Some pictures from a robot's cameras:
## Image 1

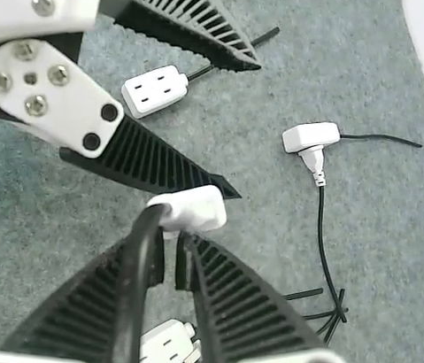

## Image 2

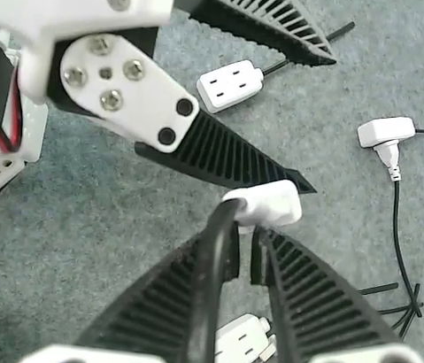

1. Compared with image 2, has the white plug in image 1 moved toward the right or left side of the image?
left
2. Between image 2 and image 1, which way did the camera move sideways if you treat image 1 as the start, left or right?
left
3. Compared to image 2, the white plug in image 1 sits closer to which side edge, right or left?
left
